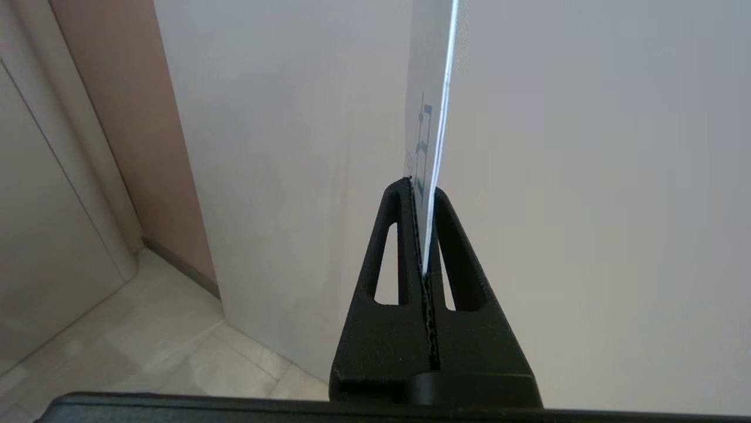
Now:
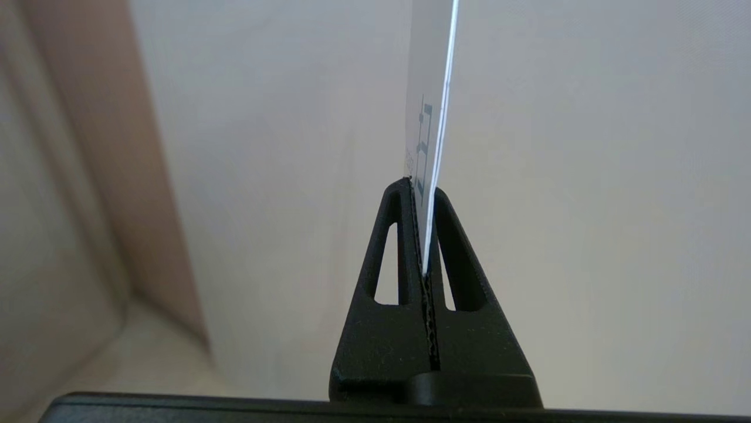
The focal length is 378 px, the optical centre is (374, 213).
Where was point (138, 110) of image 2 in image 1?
[149, 50]
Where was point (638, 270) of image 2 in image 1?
[663, 222]
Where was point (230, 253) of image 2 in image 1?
[242, 201]
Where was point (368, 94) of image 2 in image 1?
[392, 26]
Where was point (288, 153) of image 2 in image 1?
[304, 93]
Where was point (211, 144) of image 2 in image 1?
[225, 84]
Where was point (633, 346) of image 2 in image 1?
[648, 302]
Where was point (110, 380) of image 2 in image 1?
[124, 324]
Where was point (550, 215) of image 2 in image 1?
[575, 162]
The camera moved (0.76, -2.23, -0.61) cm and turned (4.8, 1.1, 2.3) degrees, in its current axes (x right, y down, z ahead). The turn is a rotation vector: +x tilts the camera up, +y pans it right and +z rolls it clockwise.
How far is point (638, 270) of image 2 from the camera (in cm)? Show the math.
Same point in image 1: (663, 222)
Lens distortion: small
Without the rotation = (663, 222) rotated by (-4.8, -1.1, -2.3) degrees = (654, 242)
Parallax in y = 242 - 270 = -28 px
Pixels from centre = 242 - 213 = 29 px
Depth = (focal length * move down - pixels from centre * move ahead) / parallax = (378 * (-2.23) - 29 * (-0.61)) / (-28) = (-842.94 - (-17.69)) / (-28) = -825.25 / (-28) = 29.5 cm
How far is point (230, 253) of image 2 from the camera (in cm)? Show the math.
Same point in image 1: (242, 201)
Lens distortion: small
Without the rotation = (242, 201) rotated by (-4.8, -1.1, -2.3) degrees = (234, 238)
Parallax in y = 238 - 253 = -15 px
Pixels from centre = 238 - 213 = 25 px
Depth = (focal length * move down - pixels from centre * move ahead) / parallax = (378 * (-2.23) - 25 * (-0.61)) / (-15) = (-842.94 - (-15.25)) / (-15) = -827.69 / (-15) = 55.2 cm
